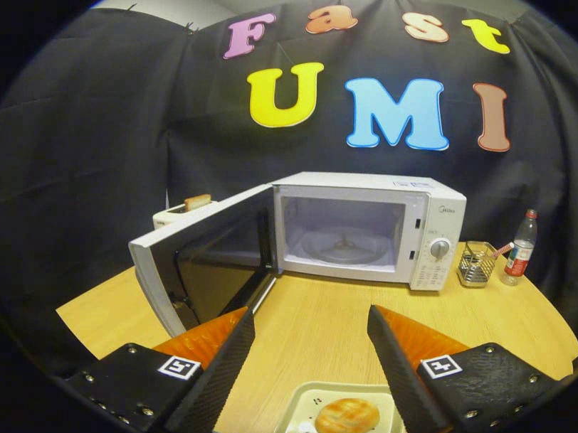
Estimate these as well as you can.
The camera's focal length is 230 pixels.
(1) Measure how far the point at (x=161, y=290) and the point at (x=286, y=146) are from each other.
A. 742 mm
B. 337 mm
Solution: A
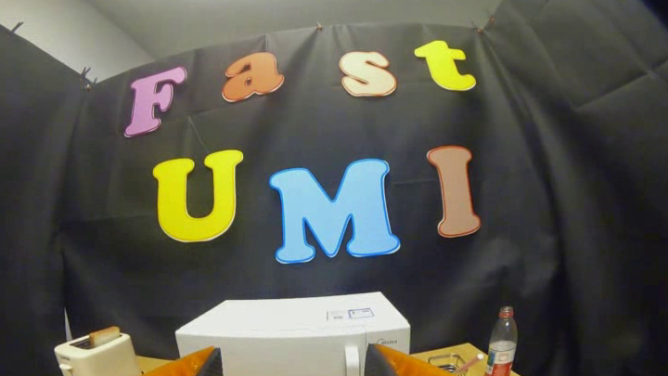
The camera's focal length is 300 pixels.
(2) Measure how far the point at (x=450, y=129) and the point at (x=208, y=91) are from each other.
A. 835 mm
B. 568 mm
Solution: A
